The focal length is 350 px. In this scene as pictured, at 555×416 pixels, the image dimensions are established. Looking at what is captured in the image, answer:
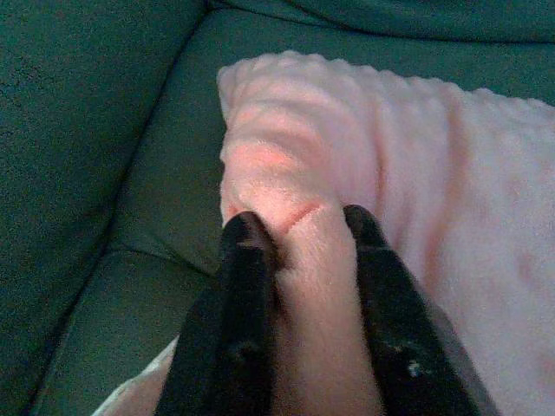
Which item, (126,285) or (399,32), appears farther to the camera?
(399,32)

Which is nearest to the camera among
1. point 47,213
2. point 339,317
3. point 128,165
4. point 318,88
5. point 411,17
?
point 339,317

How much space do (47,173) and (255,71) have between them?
12.3 cm

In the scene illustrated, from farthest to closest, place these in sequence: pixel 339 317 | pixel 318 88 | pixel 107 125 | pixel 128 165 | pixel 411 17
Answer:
pixel 411 17
pixel 128 165
pixel 107 125
pixel 318 88
pixel 339 317

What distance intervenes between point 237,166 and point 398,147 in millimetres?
56

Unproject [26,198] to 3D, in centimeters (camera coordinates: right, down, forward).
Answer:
(-12.6, -0.4, 17.4)

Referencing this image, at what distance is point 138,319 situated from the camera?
0.206 m

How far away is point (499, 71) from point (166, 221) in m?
0.272

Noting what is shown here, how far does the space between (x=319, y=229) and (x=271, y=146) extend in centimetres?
3.6

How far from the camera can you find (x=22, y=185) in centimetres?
17.3

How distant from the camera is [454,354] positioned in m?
0.055

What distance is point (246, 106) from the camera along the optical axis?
126 mm

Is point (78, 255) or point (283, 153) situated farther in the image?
point (78, 255)

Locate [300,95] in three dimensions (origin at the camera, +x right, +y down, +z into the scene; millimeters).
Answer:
(7, -39, 122)

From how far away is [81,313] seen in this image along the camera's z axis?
0.210 meters

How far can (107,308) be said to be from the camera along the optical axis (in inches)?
8.33

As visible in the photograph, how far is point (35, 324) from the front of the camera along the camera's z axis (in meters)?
0.183

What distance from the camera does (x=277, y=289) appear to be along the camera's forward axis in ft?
0.226

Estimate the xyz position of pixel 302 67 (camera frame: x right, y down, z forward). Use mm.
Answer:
(8, -53, 133)

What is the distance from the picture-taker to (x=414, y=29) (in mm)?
300
